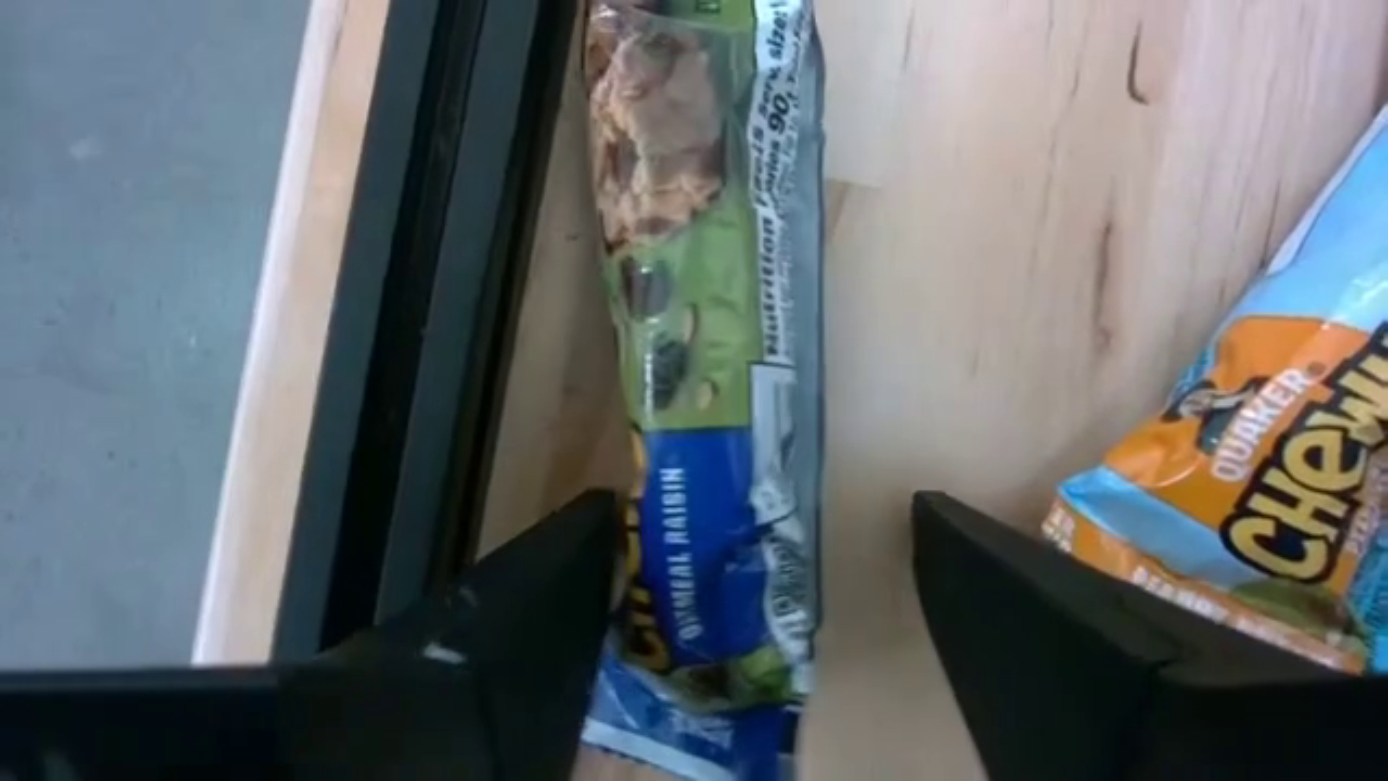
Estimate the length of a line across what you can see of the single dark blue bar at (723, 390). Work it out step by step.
Physical size ≈ 2.5 cm
Edges: (624, 390), (821, 390)
Size in the image = 821 − 624 = 197 px
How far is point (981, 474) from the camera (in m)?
0.110
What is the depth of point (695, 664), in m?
0.081
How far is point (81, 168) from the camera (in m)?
1.007
